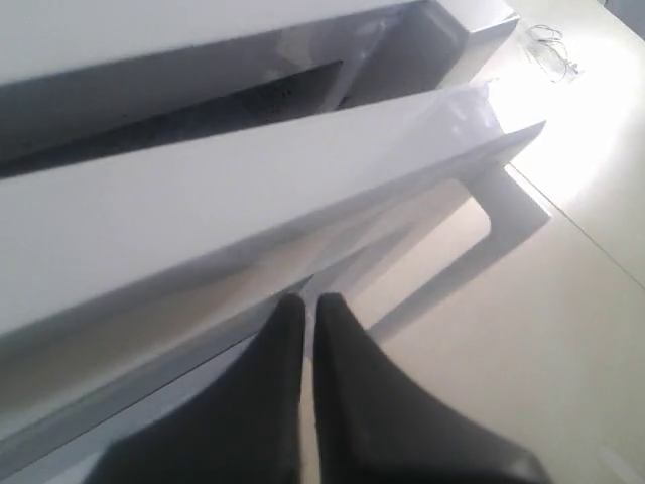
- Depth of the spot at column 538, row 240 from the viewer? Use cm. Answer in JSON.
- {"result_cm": 62.0}
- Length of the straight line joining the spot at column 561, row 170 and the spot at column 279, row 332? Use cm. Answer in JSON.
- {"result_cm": 79.0}
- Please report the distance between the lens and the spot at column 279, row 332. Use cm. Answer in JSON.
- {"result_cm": 9.5}
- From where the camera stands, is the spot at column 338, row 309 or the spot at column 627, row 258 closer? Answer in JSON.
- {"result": "spot at column 338, row 309"}
